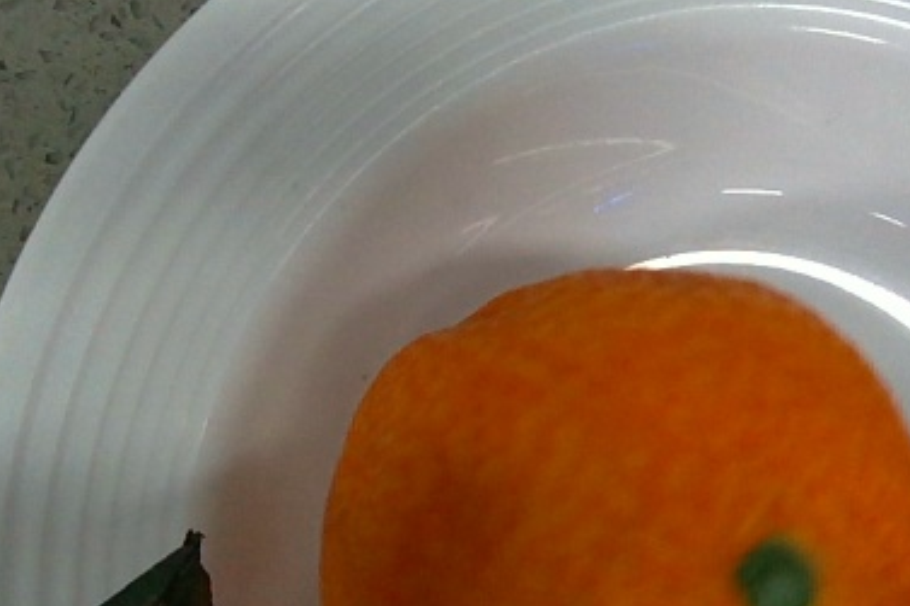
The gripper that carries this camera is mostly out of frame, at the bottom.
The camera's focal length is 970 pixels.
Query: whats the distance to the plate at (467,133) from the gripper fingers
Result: 0.067 m
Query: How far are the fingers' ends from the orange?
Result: 0.019 m
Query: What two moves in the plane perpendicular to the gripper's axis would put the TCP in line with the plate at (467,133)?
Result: 0.017 m left / 0.034 m up
